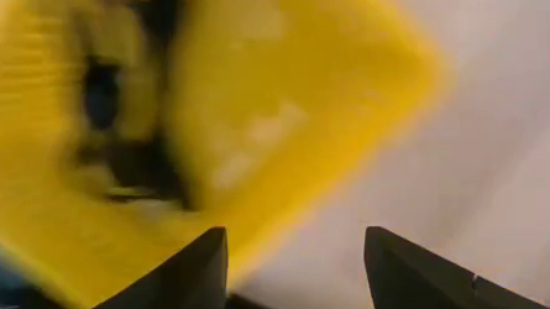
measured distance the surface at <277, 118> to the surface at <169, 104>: 5.0 centimeters.
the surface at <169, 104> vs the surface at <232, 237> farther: The surface at <169, 104>.
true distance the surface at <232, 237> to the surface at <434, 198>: 10.9 centimeters.
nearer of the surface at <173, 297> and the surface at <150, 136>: The surface at <173, 297>.
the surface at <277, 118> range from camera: 18.7 centimeters.
